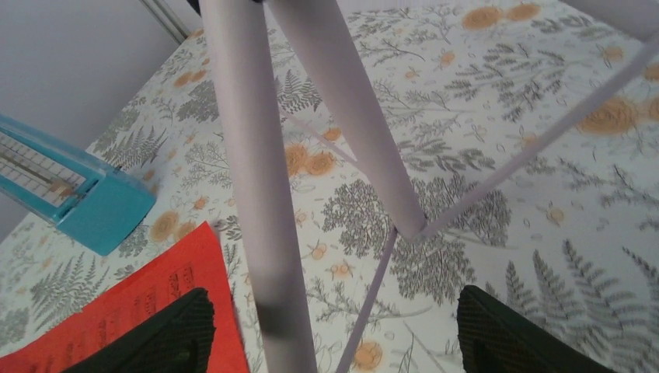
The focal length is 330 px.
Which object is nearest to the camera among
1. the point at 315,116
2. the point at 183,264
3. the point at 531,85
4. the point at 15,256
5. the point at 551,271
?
the point at 551,271

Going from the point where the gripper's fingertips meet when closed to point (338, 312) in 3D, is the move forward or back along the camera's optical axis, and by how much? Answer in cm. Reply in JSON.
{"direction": "forward", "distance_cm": 15.9}

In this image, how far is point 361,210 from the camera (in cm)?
29.5

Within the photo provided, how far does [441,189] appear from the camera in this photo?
274mm

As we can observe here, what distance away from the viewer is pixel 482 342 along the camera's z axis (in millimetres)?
77

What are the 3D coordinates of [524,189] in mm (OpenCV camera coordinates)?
(143, 0, 246)

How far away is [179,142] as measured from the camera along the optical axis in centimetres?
48.7

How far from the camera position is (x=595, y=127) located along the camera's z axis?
0.818 ft

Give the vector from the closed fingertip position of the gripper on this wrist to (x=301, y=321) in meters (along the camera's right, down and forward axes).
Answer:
(-0.010, 0.002, -0.006)

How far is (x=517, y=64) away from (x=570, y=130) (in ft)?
0.298

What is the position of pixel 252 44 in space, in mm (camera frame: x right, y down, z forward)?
(-16, -30, 68)

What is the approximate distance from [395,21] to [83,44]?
582 mm

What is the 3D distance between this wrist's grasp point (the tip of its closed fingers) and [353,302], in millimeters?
167

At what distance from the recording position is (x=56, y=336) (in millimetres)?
367

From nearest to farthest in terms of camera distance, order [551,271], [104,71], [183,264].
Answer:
[551,271], [183,264], [104,71]

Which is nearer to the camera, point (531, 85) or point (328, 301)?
point (328, 301)

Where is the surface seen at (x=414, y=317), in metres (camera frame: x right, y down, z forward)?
(0.058, 0.089, 0.230)

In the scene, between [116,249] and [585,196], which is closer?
[585,196]

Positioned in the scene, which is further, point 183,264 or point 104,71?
point 104,71

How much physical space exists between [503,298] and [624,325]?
60 millimetres

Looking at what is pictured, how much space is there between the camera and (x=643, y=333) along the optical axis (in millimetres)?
179

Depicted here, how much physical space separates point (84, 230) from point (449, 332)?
1.326 ft

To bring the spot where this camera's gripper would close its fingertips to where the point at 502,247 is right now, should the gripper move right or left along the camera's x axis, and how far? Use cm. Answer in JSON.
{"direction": "right", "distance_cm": 11.8}

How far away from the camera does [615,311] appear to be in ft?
0.617

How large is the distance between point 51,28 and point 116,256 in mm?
463

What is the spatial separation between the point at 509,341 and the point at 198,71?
25.25 inches

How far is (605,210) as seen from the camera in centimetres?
21.7
